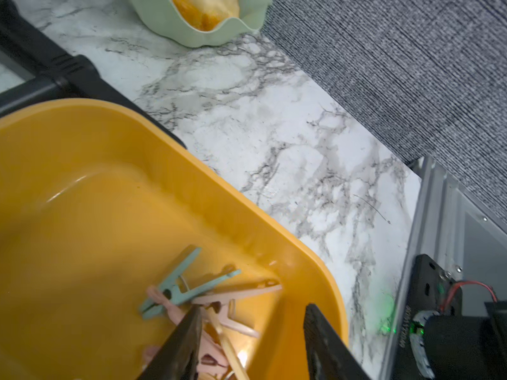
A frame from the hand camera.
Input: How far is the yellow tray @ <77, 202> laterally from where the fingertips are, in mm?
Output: 131 millimetres to the left or so.
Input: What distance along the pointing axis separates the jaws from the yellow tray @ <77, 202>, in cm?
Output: About 7.9 centimetres along the axis.
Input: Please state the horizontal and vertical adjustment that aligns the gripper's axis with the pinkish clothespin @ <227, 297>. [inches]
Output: It's 0.7 inches to the left and 2.2 inches down in the gripper's frame.
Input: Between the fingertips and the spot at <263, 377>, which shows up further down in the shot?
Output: In the shot, the spot at <263, 377> appears further down.
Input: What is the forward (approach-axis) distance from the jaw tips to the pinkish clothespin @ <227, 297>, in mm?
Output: 52 millimetres ahead.
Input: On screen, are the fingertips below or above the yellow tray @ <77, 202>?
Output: The fingertips appear below the yellow tray @ <77, 202> in the picture.
